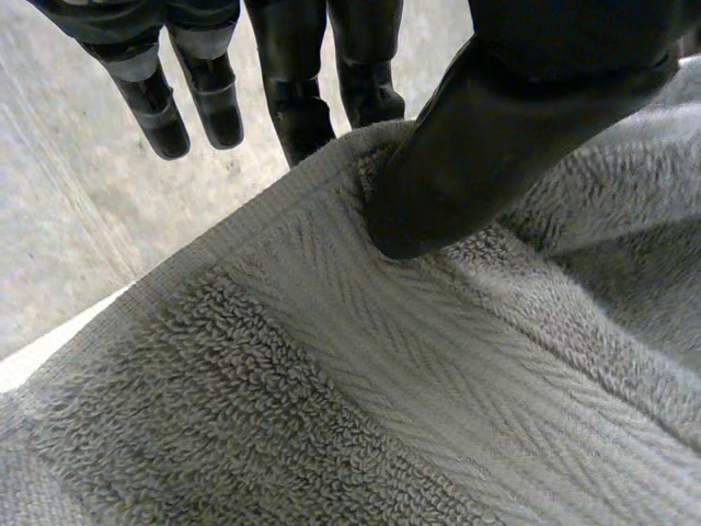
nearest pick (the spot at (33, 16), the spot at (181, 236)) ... The spot at (33, 16).
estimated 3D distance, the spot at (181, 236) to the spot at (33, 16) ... 295 millimeters.
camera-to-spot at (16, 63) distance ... 471 millimeters.
